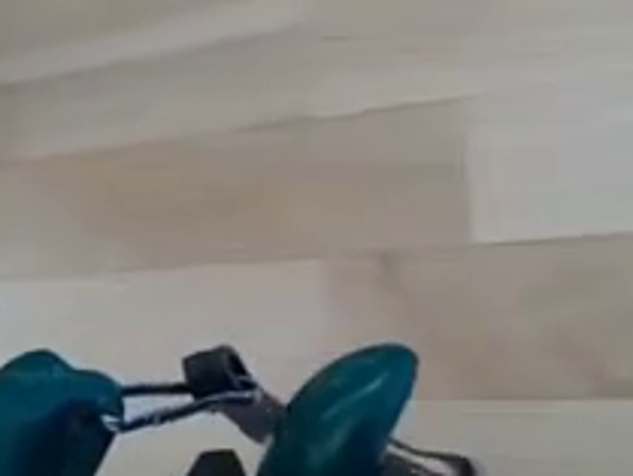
Along the optical axis, what's the offset from the spot at <398, 377> to the spot at <586, 74>, in m? Answer in JSON.
Answer: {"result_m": 0.209}
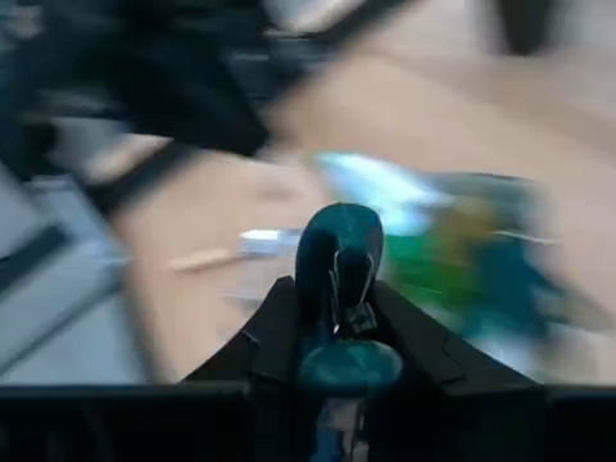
Along the optical axis, what's the offset from the spot at <208, 67> to the spot at <474, 202>, in m? Answer in JSON.
Answer: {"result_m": 0.039}
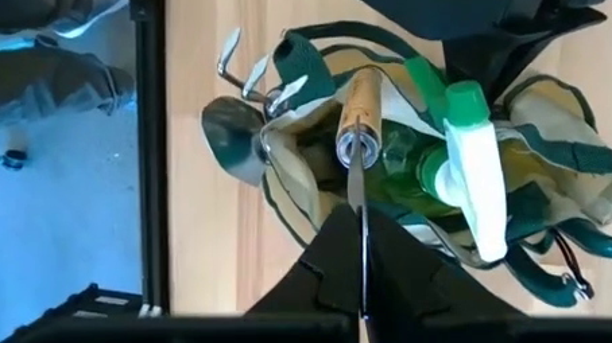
Along the optical axis, what's the offset from the spot at <299, 285> to the spot at <27, 179>, in m? Answer in JSON.
Answer: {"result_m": 1.396}
